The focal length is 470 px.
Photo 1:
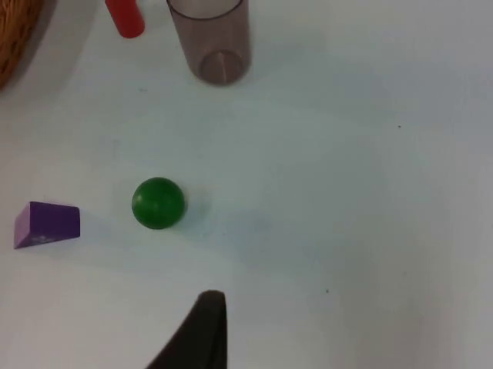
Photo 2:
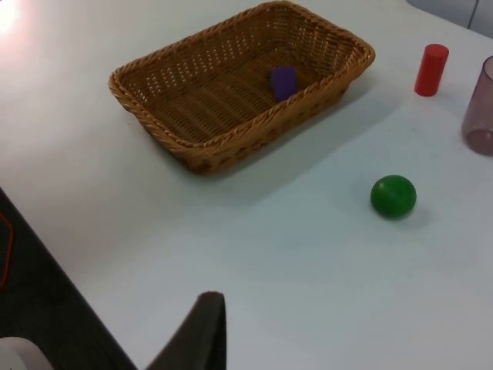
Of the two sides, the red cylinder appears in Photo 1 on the left.
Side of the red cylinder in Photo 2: right.
